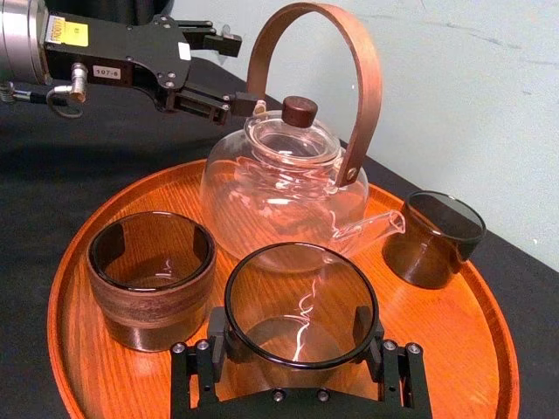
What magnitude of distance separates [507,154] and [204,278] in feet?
1.171

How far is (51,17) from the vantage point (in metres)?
0.241

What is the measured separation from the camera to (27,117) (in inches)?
16.59

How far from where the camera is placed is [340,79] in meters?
0.518

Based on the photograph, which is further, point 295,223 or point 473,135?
point 473,135

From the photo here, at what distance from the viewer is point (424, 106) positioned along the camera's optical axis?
1.410 ft

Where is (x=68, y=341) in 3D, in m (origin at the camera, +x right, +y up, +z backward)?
(-0.126, -0.075, -0.202)

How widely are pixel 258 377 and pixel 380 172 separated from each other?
37.2 cm

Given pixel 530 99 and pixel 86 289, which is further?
pixel 530 99

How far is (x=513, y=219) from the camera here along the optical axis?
1.264 ft

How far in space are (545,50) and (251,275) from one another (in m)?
0.358

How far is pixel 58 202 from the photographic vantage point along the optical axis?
1.013 feet

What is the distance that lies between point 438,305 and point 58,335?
0.888 ft

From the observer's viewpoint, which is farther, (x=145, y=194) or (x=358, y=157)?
(x=145, y=194)

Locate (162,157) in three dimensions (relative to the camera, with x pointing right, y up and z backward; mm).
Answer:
(-139, 67, -400)

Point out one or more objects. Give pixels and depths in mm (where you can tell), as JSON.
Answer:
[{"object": "glass", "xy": [301, 307]}, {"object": "tray", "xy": [454, 350], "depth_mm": 248}]

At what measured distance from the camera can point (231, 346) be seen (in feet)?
0.519

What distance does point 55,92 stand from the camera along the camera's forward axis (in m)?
0.229
